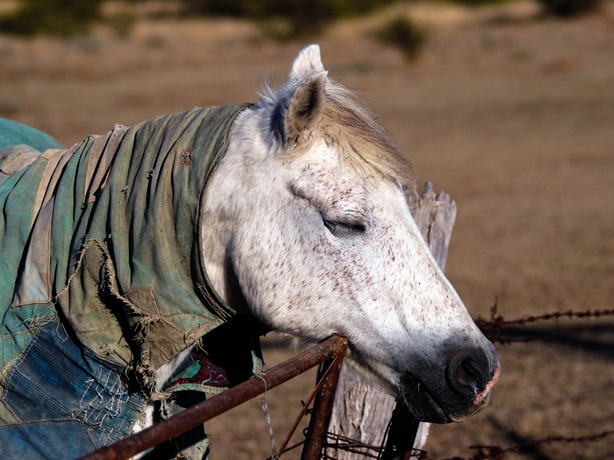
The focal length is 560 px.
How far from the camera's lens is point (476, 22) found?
30.5 metres

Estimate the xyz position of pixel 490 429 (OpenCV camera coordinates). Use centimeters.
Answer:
(121, 132, 372)

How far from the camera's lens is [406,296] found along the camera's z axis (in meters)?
1.51

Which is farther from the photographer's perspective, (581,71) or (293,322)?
(581,71)

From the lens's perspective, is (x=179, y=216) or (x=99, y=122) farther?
(x=99, y=122)

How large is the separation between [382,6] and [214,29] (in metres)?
12.8

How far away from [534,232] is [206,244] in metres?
6.71

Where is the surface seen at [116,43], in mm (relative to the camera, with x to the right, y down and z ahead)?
(-8796, -8622, 25969)

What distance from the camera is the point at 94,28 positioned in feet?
102

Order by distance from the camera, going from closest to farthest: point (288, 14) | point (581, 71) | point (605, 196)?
1. point (605, 196)
2. point (581, 71)
3. point (288, 14)

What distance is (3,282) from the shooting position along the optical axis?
5.08ft

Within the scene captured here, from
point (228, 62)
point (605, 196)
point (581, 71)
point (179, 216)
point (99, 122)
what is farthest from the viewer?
point (228, 62)

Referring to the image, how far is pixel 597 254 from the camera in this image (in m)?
6.63

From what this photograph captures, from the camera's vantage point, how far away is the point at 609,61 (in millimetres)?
18062

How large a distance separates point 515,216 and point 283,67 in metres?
12.2

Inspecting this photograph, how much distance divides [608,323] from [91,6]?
37237mm

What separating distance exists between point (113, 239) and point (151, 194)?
0.51 feet

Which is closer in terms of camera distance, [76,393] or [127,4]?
[76,393]

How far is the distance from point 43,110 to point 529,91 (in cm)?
1294

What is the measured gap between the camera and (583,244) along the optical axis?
6945 millimetres

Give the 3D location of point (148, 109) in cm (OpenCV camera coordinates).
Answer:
(-404, -309, 1438)

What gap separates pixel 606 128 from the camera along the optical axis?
11.9 metres

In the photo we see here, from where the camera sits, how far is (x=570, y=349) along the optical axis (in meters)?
4.65
